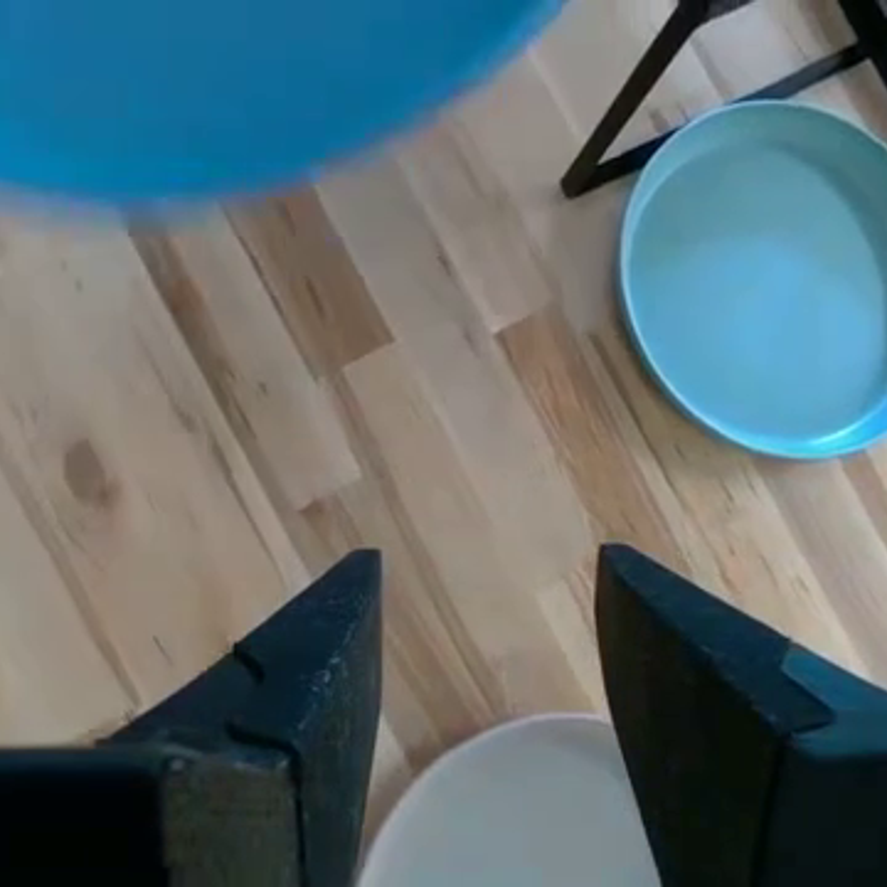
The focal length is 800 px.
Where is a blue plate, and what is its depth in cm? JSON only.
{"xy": [789, 272], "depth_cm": 42.2}
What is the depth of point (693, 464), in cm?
40.3
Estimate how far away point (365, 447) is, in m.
0.378
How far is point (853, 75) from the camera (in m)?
0.446
